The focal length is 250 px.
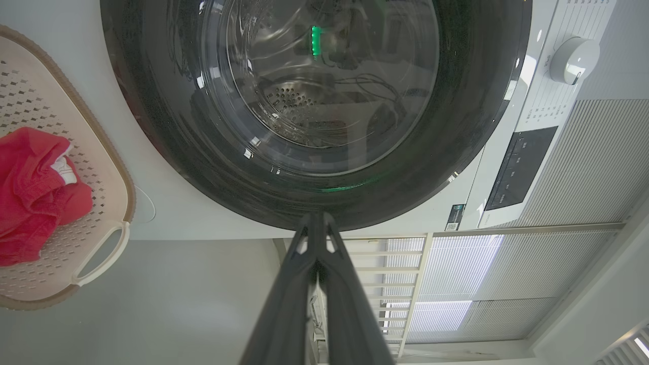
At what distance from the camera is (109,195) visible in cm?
39.7

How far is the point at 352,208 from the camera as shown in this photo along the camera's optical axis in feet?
1.382

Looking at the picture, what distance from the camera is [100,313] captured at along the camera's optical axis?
483 mm

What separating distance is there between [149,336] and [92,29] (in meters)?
0.699

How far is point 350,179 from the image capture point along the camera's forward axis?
1.362 feet

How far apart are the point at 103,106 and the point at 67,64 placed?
0.078 m

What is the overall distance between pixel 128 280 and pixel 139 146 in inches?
14.43

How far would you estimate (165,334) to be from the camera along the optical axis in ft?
2.259

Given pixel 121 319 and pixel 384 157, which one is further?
pixel 121 319

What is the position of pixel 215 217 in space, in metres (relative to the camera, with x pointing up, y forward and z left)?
(-0.045, 0.443, 0.199)

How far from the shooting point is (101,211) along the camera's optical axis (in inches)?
15.72

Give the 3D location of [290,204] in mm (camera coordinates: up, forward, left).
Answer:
(-21, 429, 61)

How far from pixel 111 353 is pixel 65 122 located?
49.8cm

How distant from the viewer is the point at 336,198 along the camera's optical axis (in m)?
0.427

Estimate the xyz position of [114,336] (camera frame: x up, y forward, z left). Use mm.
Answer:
(-321, 518, 471)

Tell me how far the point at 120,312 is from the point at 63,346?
13.3 centimetres

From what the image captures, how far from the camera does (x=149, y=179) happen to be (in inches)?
16.34

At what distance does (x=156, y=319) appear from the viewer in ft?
2.149

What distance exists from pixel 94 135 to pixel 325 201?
0.369 metres
